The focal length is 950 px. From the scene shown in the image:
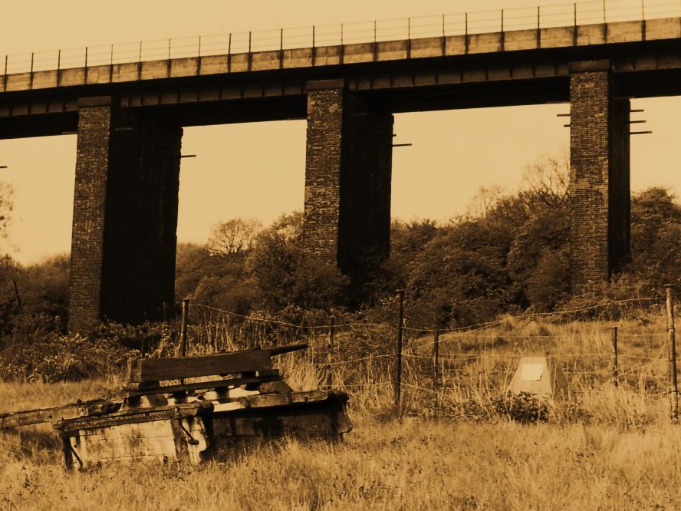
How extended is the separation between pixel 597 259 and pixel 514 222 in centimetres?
2197

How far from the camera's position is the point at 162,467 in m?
8.40

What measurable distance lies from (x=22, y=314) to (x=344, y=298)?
1222 centimetres

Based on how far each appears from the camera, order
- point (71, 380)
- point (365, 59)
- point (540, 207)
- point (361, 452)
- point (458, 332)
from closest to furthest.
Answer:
point (361, 452), point (71, 380), point (458, 332), point (365, 59), point (540, 207)

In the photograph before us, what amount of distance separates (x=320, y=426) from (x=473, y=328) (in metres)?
15.6

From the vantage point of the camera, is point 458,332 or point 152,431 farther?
point 458,332

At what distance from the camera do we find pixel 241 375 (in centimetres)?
974

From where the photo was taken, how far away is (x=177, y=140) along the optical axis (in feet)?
112

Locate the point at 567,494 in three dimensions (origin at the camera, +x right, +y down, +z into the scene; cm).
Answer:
(165, 174, 686)

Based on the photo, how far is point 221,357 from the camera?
31.1 feet

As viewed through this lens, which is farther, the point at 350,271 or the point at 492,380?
the point at 350,271

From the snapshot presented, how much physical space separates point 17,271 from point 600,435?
114 feet

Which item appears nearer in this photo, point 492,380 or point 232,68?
point 492,380

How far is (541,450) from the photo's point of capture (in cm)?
847

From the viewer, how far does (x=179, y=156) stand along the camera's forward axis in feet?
112

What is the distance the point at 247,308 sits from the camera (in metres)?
32.1

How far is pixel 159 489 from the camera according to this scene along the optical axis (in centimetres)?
740

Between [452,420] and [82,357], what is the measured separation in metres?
12.2

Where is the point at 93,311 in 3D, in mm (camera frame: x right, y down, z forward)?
(-7854, 1766, 30225)

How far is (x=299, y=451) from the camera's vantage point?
844 centimetres

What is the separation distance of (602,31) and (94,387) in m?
17.8

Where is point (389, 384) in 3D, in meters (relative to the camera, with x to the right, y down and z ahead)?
(0.71, 1.89, 13.87)

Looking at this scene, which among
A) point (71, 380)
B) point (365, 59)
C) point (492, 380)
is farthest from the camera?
point (365, 59)
